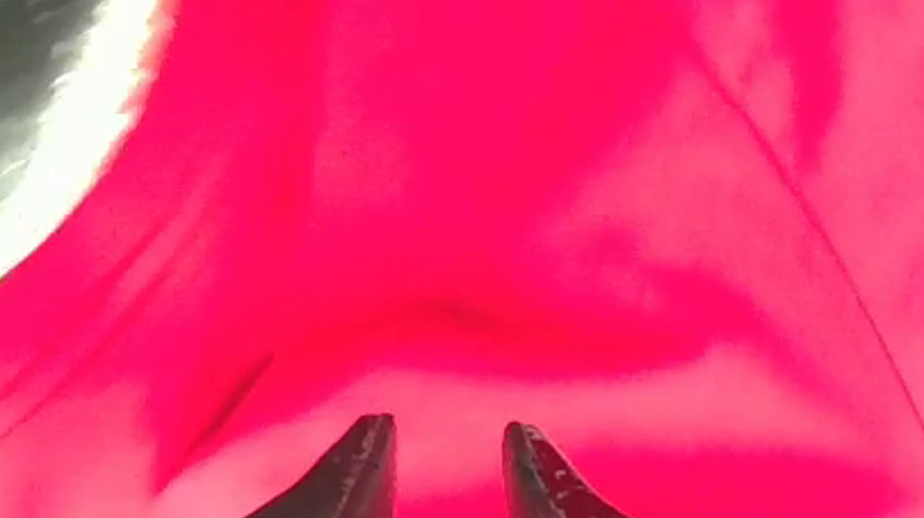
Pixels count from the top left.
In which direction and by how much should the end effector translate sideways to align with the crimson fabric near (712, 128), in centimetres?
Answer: About 5.3 cm to the right, I think.
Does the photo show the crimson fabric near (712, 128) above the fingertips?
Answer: Yes.
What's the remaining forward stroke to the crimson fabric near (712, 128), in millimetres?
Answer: That'd be 68 mm.
